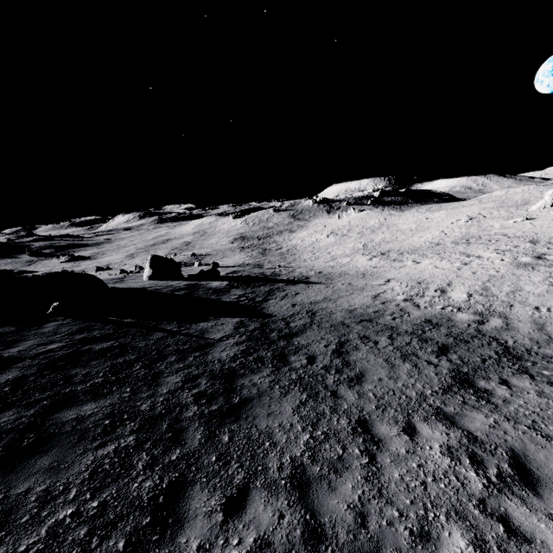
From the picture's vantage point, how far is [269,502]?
448 cm

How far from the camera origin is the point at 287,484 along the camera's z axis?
15.9 feet

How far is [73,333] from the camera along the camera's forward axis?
35.8ft

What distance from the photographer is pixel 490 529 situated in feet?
13.4

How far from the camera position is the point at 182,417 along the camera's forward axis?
21.0ft

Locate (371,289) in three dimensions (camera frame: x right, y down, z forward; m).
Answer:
(7.28, 0.96, 21.08)

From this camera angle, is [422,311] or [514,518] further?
[422,311]

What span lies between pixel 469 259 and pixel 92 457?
96.7 feet

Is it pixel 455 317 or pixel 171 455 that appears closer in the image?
pixel 171 455

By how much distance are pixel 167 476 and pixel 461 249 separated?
3397cm

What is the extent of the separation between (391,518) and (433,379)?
207 inches

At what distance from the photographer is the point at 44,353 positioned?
902cm

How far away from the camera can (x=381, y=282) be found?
2305 centimetres

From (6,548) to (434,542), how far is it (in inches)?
227

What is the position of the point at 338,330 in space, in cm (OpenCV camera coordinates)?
(286, 250, 1280)

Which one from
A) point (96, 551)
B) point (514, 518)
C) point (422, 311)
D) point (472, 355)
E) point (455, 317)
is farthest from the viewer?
point (422, 311)

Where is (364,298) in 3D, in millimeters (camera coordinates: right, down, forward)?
(5873, 1475, 18516)

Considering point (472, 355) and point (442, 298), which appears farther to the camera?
point (442, 298)

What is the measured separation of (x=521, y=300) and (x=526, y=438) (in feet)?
40.2

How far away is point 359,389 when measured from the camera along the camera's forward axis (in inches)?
317

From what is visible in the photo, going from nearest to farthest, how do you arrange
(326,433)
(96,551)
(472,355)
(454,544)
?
(96,551)
(454,544)
(326,433)
(472,355)

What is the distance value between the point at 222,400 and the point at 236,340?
4262 millimetres

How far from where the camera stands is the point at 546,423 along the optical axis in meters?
6.30
